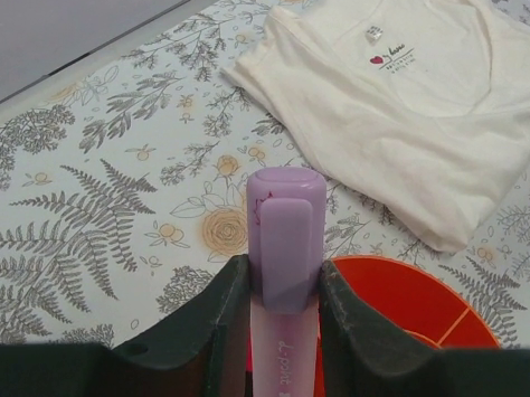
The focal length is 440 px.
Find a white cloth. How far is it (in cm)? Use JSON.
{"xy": [427, 116], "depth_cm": 37.5}
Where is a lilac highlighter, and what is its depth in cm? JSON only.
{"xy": [286, 197], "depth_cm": 12.8}
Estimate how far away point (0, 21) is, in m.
0.31
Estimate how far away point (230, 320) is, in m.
0.09
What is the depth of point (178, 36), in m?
0.40
